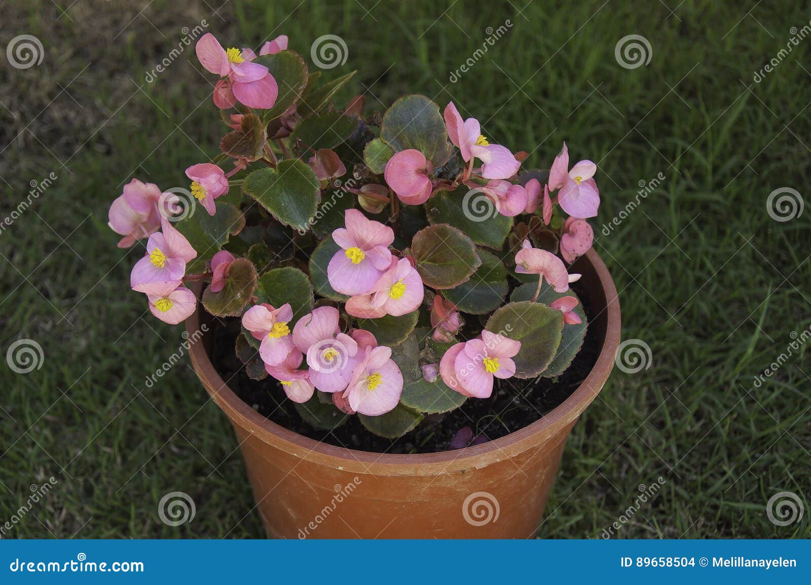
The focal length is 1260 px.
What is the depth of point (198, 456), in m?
0.764
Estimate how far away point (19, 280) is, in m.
0.844
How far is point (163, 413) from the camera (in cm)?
77.9
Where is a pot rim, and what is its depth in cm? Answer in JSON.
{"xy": [419, 461], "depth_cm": 56.7}
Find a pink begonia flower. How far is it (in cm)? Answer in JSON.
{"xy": [326, 349], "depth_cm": 53.4}
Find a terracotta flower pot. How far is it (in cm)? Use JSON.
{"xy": [413, 479], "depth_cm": 58.3}
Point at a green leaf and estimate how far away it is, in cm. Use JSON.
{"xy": [568, 330], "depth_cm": 58.6}
